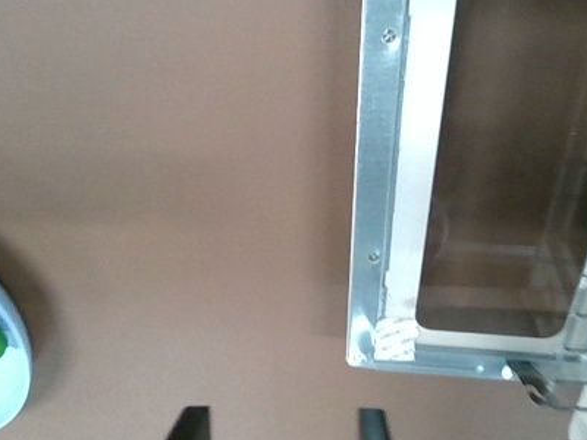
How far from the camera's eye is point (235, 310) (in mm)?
387

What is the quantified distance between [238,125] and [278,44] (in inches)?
1.98

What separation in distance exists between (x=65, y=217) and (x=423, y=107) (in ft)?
0.77

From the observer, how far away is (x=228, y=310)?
387mm

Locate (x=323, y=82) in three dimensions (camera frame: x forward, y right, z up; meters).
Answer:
(0.299, 0.016, 0.072)

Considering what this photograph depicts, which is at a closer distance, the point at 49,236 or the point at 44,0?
the point at 44,0

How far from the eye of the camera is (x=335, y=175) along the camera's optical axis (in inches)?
12.82

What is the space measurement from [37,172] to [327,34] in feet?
0.63

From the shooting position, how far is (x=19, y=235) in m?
0.37

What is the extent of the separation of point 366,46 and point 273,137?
0.09 metres

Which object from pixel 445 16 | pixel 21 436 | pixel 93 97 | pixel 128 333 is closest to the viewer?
pixel 445 16

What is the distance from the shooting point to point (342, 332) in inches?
15.22

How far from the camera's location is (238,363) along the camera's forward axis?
1.353 ft

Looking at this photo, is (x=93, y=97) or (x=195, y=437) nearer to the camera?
(x=195, y=437)

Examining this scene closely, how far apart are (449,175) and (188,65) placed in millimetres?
155

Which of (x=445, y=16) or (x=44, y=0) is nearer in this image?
(x=445, y=16)

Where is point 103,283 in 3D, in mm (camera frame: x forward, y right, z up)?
(388, -127, -43)

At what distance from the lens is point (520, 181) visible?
1.028 feet

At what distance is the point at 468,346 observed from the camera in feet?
1.08

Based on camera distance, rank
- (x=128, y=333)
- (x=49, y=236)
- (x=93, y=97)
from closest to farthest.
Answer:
(x=93, y=97)
(x=49, y=236)
(x=128, y=333)

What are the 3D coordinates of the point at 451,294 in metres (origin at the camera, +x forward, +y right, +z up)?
(0.359, 0.102, -0.048)

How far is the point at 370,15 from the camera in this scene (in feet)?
0.78

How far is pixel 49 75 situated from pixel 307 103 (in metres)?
0.14
